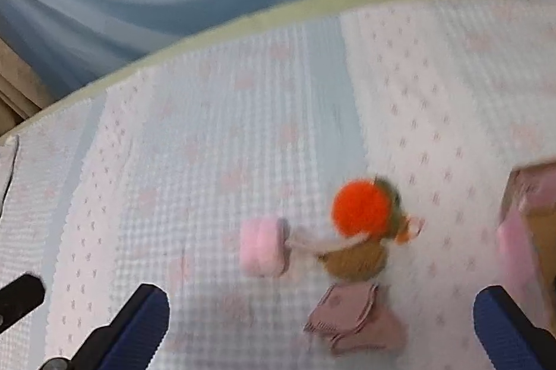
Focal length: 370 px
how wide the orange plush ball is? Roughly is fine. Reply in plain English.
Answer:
The width across the orange plush ball works out to 3 in.
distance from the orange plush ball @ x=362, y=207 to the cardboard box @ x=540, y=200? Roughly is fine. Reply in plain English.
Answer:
Taking depth into account, the orange plush ball @ x=362, y=207 and the cardboard box @ x=540, y=200 are 8 in apart.
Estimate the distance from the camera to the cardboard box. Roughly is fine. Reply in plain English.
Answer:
From the viewpoint of this photo, the cardboard box is 14 in away.
